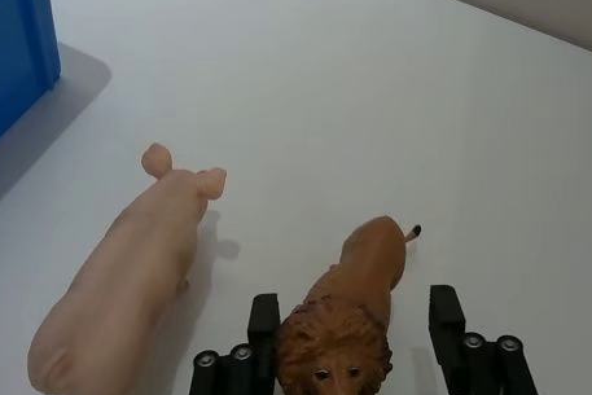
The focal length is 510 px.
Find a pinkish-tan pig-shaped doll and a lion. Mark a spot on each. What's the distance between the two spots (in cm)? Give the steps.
Pinkish-tan pig-shaped doll: pixel (90, 347), depth ~ 13.2 cm
Lion: pixel (332, 347), depth ~ 13.8 cm
Offset across the image ~ 6.3 cm
Depth offset = 13.8 - 13.2 = 0.6 cm
Distance = sqrt(offset across the image**2 + depth offset**2) = sqrt(6.3**2 + 0.6**2) = 6.3 cm
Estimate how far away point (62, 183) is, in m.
0.214
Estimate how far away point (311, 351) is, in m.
0.139
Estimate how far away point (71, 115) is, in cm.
23.7
